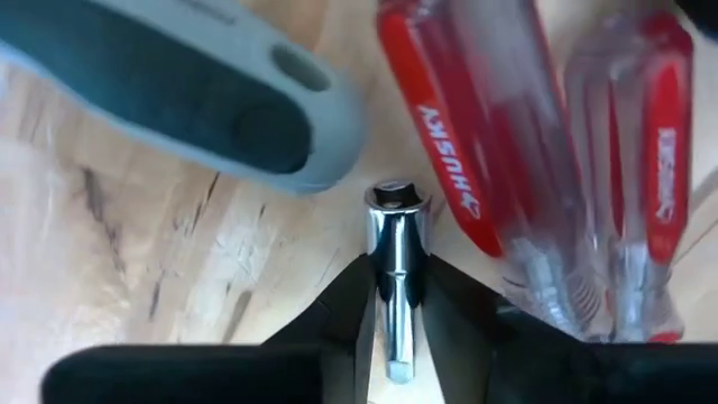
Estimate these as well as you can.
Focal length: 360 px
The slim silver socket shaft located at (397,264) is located 0.6 inches from the end effector's fingertips.
